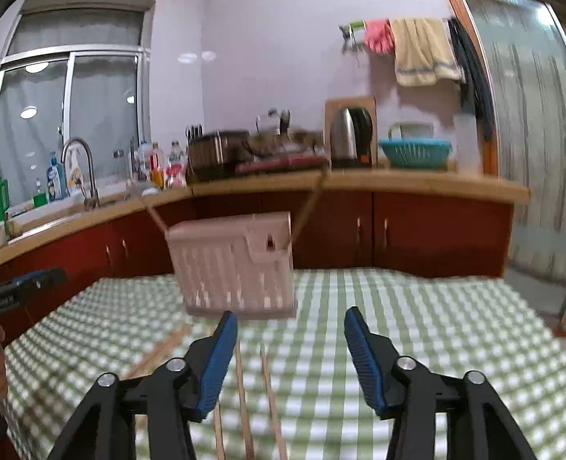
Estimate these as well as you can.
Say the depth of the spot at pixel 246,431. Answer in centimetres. 17.5 centimetres
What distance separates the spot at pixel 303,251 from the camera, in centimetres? 76.7 centimetres
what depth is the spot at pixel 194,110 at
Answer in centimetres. 159.5 centimetres
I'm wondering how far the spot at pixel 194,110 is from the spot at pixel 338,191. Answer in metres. 1.455 metres
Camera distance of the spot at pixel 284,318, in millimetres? 358 millimetres
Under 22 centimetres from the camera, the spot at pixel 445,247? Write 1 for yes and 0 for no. 0
